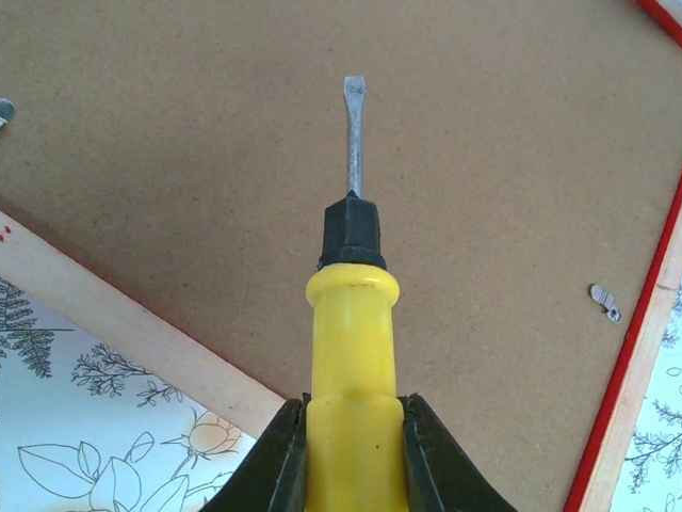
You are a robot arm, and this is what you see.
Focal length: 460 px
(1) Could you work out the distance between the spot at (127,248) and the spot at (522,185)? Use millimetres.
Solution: 177
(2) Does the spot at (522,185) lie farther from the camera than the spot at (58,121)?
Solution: yes
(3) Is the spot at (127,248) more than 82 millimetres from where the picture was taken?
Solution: yes
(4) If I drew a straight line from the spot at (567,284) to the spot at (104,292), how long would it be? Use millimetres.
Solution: 199
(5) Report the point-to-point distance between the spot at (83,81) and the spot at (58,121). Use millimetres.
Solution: 18
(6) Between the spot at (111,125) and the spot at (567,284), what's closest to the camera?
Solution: spot at (111,125)
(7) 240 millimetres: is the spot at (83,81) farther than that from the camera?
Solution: no
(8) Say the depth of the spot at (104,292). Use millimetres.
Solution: 159
